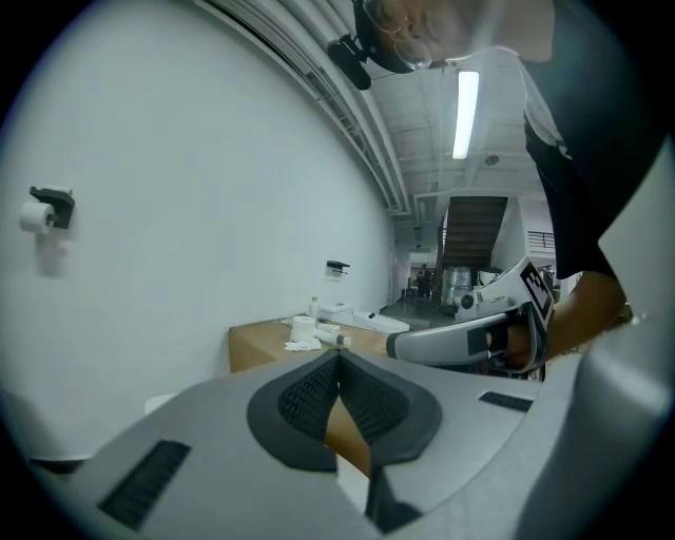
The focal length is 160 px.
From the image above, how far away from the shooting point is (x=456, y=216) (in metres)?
2.859

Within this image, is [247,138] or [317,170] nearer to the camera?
[247,138]

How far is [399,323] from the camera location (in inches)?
70.09

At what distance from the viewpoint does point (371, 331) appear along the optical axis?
86.9 cm

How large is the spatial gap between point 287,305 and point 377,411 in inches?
40.71

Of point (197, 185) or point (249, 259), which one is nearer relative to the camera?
point (197, 185)

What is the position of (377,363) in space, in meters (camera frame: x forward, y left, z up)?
(0.083, -0.024, -0.052)

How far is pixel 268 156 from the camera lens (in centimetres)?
80.4

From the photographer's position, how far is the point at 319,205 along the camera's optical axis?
1.264 m

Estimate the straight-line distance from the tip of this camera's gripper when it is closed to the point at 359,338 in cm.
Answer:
72.3

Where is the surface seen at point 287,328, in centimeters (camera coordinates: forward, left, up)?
(81.6, 25.8, -30.6)

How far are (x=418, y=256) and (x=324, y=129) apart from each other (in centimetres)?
388.5

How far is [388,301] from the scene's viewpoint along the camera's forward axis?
141.77 inches

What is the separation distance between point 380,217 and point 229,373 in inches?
117.26

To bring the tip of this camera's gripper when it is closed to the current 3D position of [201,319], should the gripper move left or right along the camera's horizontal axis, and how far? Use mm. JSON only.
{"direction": "left", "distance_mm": 598}

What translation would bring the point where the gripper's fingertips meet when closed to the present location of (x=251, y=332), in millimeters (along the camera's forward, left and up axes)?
(560, 398, -230)

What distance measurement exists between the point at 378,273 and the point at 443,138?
227.6 cm

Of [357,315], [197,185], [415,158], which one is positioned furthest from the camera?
[415,158]

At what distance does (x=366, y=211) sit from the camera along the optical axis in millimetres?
2205

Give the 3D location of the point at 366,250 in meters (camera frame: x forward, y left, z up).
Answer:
(2.251, -0.443, 0.306)

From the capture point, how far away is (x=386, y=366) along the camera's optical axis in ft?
0.246

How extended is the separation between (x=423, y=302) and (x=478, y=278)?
60.41 inches

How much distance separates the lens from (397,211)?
3172 mm

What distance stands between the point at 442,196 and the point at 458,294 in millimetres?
1999

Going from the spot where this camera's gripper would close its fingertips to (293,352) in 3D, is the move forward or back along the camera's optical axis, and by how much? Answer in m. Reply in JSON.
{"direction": "forward", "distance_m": 0.440}

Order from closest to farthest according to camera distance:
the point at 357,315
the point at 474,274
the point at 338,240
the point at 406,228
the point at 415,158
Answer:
the point at 338,240, the point at 357,315, the point at 415,158, the point at 474,274, the point at 406,228
